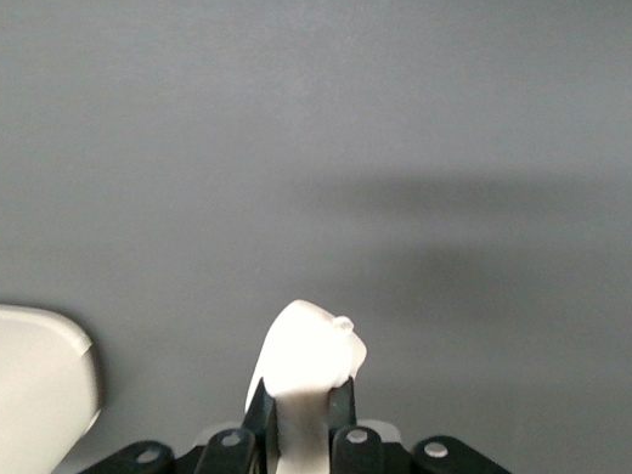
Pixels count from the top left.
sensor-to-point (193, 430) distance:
470 mm
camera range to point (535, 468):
452 mm
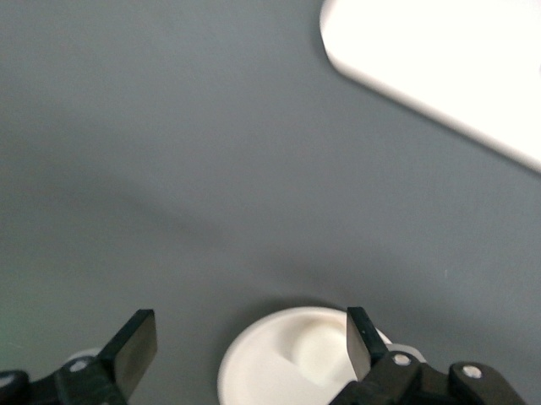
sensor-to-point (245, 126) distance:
319 mm
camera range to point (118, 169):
337 mm
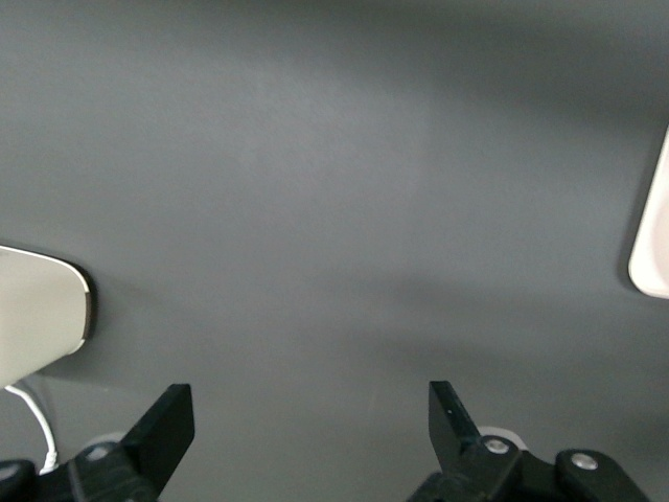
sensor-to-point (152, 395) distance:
578 mm
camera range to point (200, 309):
548 mm
